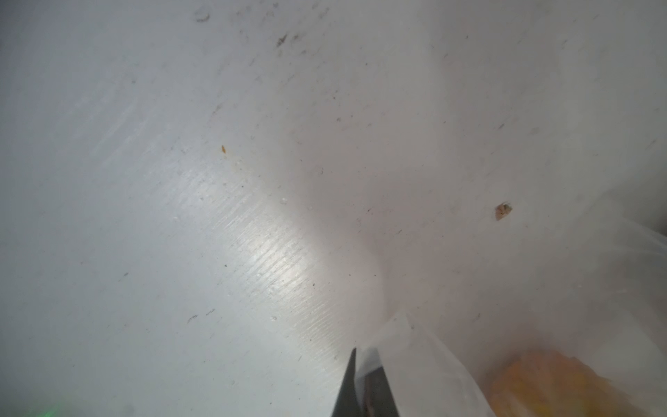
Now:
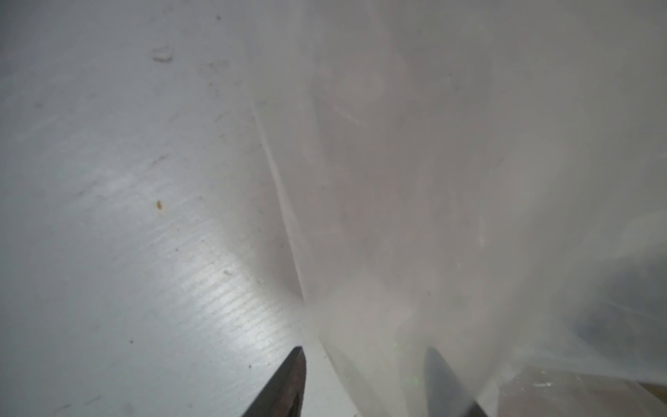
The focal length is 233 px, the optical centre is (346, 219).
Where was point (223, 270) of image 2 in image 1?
[279, 201]
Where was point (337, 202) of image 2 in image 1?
[367, 124]
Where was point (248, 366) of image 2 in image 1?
[312, 284]
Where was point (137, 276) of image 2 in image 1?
[218, 211]
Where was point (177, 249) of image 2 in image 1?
[242, 186]
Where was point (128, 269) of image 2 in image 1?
[211, 207]
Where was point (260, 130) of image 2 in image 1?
[288, 65]
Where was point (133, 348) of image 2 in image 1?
[226, 270]
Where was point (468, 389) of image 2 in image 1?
[530, 306]
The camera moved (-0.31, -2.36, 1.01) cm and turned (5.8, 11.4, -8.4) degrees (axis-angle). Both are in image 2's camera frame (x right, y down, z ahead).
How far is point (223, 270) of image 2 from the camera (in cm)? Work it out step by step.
In image 1: (279, 201)
Lens distortion: small
Without the rotation = (279, 201) rotated by (-5.8, -11.4, 8.4) degrees = (228, 210)
Shift in y = 210 - 270 = -60 px
Pixels from centre = 210 - 219 = -9 px
Depth = (focal length × move down - pixels from centre × move ahead) / shift = (233 × (-2.36) - (-9) × 1.01) / (-60) = (-549.88 - (-9.09)) / (-60) = -540.79 / (-60) = 9.0 cm
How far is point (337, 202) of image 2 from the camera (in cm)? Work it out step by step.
In image 1: (367, 124)
Lens distortion: small
Without the rotation = (367, 124) rotated by (-5.8, -11.4, 8.4) degrees = (332, 151)
Shift in y = 151 - 202 = -51 px
Pixels from centre = 151 - 219 = -68 px
Depth = (focal length × move down - pixels from centre × move ahead) / shift = (233 × (-2.36) - (-68) × 1.01) / (-51) = (-549.88 - (-68.68)) / (-51) = -481.2 / (-51) = 9.4 cm
